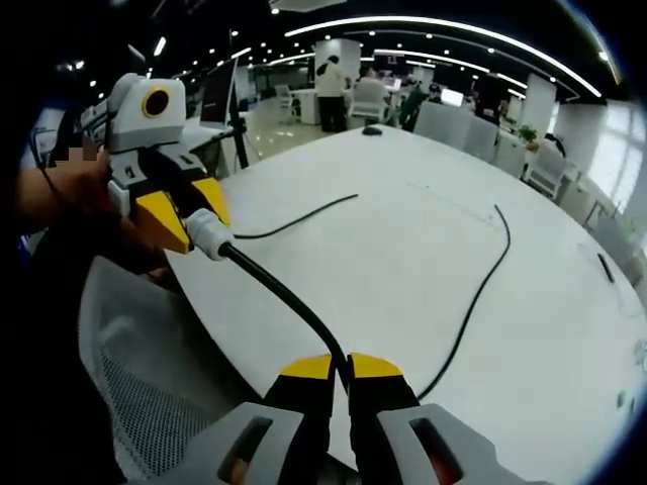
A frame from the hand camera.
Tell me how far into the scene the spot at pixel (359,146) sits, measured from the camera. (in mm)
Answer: approximately 768 mm
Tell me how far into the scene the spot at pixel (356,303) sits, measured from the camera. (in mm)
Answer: approximately 300 mm
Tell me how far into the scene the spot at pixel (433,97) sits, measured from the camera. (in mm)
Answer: approximately 1755 mm
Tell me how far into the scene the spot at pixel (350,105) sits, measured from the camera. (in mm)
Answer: approximately 2778 mm
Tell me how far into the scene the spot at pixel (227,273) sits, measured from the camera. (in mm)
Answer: approximately 333 mm
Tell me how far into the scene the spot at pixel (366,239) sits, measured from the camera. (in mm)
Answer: approximately 391 mm
